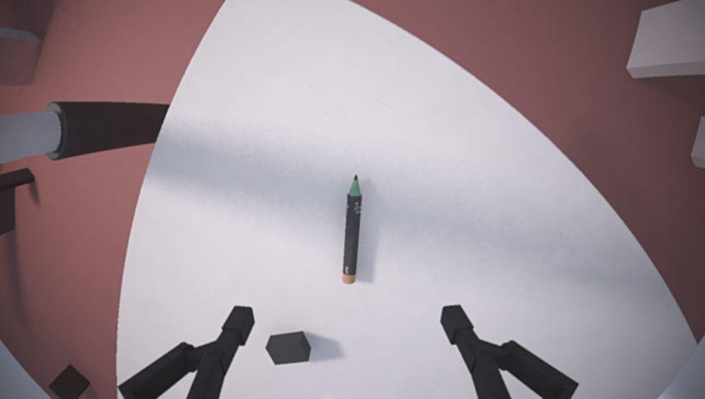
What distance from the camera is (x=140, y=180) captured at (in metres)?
0.998

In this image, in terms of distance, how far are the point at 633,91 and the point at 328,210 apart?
1.523 meters

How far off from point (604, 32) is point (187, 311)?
5.458 feet

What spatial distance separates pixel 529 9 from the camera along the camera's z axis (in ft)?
2.647

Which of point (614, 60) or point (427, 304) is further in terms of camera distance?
point (614, 60)

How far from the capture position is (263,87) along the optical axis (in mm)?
274

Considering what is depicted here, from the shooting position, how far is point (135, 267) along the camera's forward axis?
1.085 ft

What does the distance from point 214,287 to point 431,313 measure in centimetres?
27.2

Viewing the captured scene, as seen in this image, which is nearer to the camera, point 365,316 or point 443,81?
point 443,81

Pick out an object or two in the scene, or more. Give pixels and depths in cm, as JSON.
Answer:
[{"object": "block", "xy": [288, 348], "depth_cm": 32.1}, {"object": "marker", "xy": [352, 233], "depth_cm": 29.4}]

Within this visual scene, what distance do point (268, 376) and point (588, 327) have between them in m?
0.522

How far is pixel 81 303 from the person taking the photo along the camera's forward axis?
1.197 metres

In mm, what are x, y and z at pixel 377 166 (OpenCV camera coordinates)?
(25, -33, 292)

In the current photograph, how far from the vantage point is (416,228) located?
1.007 feet

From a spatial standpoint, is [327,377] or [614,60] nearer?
[327,377]

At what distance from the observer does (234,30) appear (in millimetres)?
258

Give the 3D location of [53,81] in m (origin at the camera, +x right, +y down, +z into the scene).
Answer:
(-1.574, -0.624, 0.874)

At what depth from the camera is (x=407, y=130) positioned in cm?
28.2
